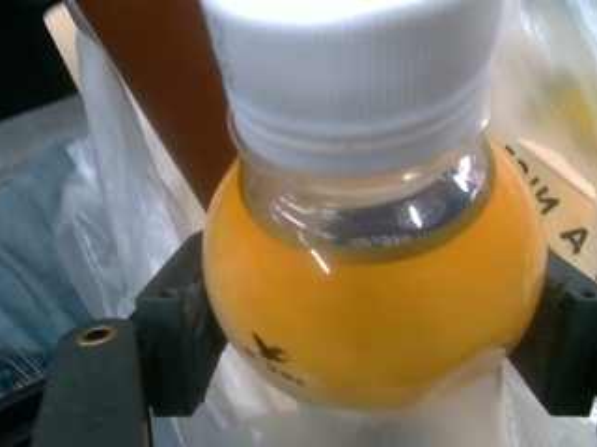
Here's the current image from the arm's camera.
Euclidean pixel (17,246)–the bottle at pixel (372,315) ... 324 mm
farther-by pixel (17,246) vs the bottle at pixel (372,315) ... 243 mm
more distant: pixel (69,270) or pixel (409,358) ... pixel (69,270)
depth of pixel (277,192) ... 63 mm
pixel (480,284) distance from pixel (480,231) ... 8 mm
